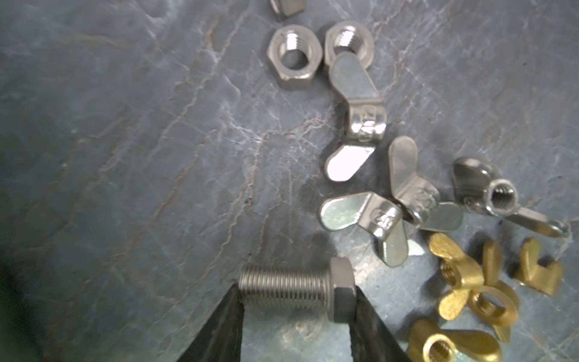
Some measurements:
The scene depth at the spot at pixel 86,277 is 3.8 in.
The spot at pixel 56,339 has a depth from the camera of 3.7 in.
The spot at pixel 124,61 has a depth from the camera of 3.7 in.
The distance from the camera to the spot at pixel 163,143 comes out to 3.8 in.
Between the spot at pixel 163,143 and the spot at pixel 102,26, the distance is 2.3 in.
The spot at pixel 459,331 appears at a camera distance of 3.9 in.
